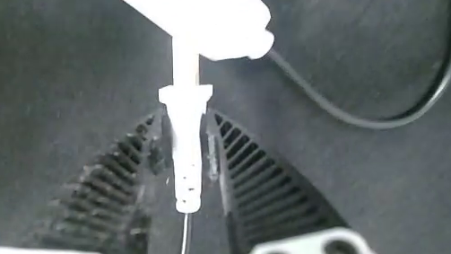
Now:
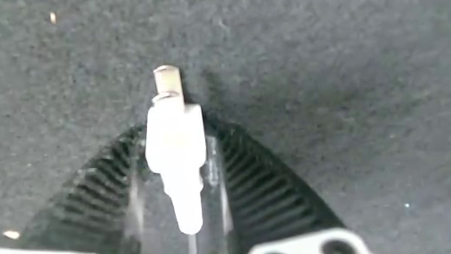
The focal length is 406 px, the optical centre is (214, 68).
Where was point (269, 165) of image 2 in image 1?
on the gripper
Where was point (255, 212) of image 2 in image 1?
on the gripper
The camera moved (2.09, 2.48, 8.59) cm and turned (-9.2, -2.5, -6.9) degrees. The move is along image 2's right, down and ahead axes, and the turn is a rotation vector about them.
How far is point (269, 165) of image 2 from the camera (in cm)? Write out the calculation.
In image 1: it moves with the camera, so can't triangulate
Depth ≈ 10.5 cm
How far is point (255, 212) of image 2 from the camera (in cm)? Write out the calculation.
In image 1: it moves with the camera, so can't triangulate
Depth ≈ 9.1 cm
